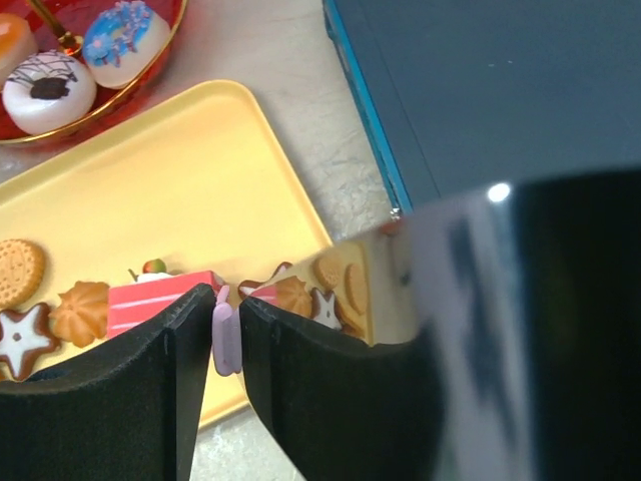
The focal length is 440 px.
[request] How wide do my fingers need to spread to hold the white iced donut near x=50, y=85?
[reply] around 6.6 centimeters
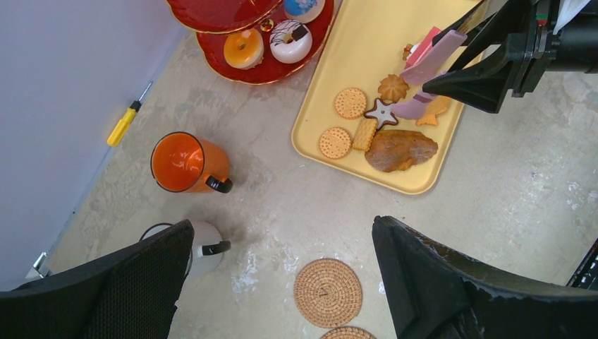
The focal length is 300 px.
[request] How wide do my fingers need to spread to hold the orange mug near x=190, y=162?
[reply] around 11.2 centimeters
